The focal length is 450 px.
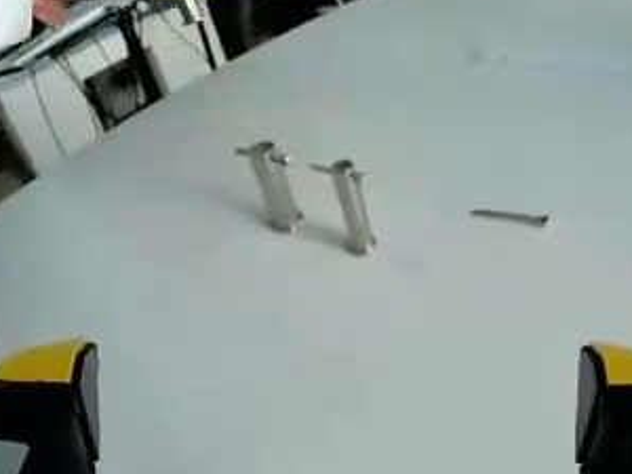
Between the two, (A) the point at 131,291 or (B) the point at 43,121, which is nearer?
(A) the point at 131,291

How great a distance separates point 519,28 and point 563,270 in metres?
0.47

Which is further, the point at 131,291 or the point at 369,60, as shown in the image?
the point at 369,60

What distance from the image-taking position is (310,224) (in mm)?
323

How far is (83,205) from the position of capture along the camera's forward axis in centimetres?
44.1

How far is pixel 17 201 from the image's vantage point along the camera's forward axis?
0.51m

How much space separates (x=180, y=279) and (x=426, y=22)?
1.927ft

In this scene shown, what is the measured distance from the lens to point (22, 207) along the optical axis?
48.5 cm

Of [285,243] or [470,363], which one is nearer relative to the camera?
[470,363]

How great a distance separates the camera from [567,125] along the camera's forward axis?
0.33 metres

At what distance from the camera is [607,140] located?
30.0cm

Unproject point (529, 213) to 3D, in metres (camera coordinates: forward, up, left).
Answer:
(0.269, 0.011, -0.139)

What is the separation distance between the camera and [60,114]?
1.80 metres

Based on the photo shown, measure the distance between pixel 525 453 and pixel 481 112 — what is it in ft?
1.03

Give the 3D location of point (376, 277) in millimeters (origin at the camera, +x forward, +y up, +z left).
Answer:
(268, -25, -36)

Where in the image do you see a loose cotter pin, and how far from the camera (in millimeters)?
(510, 213), 273 millimeters

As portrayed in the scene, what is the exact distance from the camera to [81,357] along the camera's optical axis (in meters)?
0.10

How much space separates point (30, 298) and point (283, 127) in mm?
307
